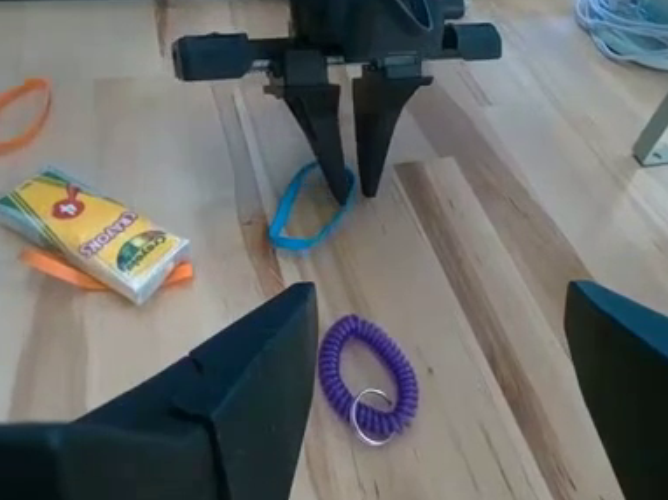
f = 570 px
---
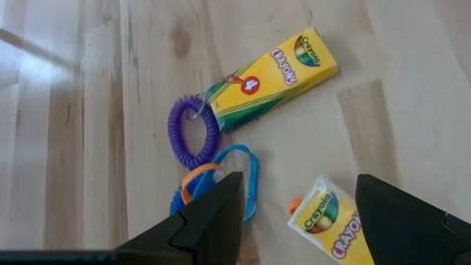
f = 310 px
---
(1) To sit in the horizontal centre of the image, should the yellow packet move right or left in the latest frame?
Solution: left
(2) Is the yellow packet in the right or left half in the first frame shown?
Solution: left
